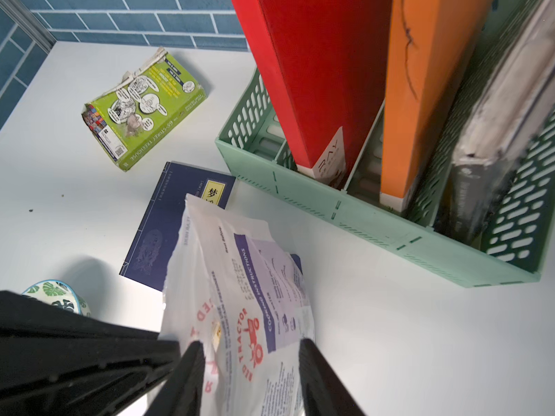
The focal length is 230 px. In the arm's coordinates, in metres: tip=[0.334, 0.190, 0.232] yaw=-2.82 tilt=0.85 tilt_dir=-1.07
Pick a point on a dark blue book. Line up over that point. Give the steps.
Dark blue book: at (183, 179)
Going straight down, the gripper lands at: (261, 339)
Error right in the picture ≈ -0.151 m
Error up in the picture ≈ 0.203 m
Picture right, in the arm's axes = (cos(yaw), sin(yaw)) = (cos(-2.82), sin(-2.82)) = (-0.949, -0.316)
Picture up, in the arm's axes = (-sin(yaw), cos(yaw)) = (0.316, -0.949)
Move = error right × picture right + error up × picture up = -0.151 × (-0.949, -0.316) + 0.203 × (0.316, -0.949) = (0.207, -0.145) m
Target = tip + move = (0.334, 0.190) + (0.207, -0.145) = (0.541, 0.045) m
Length of the move = √(0.207² + (-0.145)²) = 0.253 m
Lined up already (within 0.02 m)? 0.253 ≥ 0.02, so no
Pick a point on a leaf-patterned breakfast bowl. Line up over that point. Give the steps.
Leaf-patterned breakfast bowl: at (53, 292)
Going straight down, the gripper lands at: (261, 339)
Error right in the picture ≈ -0.312 m
Error up in the picture ≈ 0.033 m
Picture right, in the arm's axes = (cos(yaw), sin(yaw)) = (cos(-2.82), sin(-2.82)) = (-0.949, -0.316)
Picture up, in the arm's axes = (-sin(yaw), cos(yaw)) = (0.316, -0.949)
Move = error right × picture right + error up × picture up = -0.312 × (-0.949, -0.316) + 0.033 × (0.316, -0.949) = (0.307, 0.067) m
Target = tip + move = (0.334, 0.190) + (0.307, 0.067) = (0.641, 0.257) m
Length of the move = √(0.307² + 0.067²) = 0.314 m
Lined up already (within 0.02 m)? 0.314 ≥ 0.02, so no
